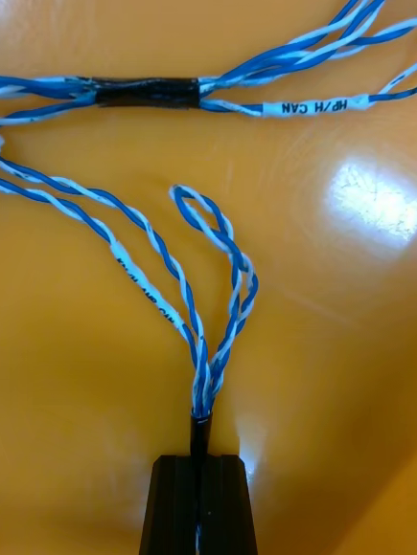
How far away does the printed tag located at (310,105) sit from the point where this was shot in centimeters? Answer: Approx. 7.1 cm.
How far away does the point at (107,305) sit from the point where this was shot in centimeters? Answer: Approx. 8.3 cm.
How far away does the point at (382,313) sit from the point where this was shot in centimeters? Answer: Approx. 9.1 cm.
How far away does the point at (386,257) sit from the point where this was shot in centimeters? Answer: Approx. 8.6 cm.
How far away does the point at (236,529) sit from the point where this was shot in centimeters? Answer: Approx. 7.8 cm.
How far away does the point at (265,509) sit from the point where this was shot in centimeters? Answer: Approx. 10.8 cm.
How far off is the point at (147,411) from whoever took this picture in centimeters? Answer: Approx. 9.3 cm.
